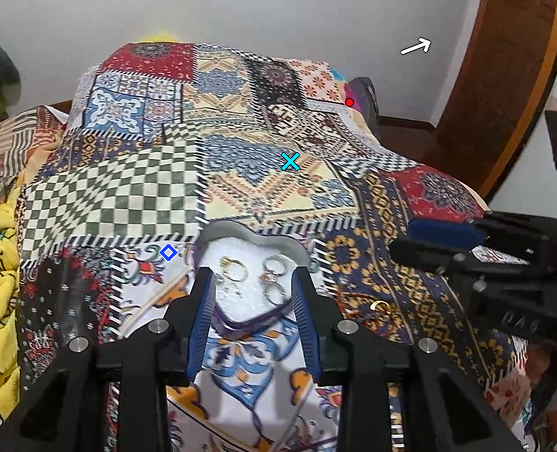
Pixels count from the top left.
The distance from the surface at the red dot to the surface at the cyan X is 54.4 centimetres.
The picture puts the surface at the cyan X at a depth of 32.9 centimetres.
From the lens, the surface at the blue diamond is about 23.3 centimetres away.
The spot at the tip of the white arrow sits 135.2 centimetres from the camera.
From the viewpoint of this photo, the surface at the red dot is 74.2 centimetres away.
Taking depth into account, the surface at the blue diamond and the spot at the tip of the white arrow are 206.0 centimetres apart.
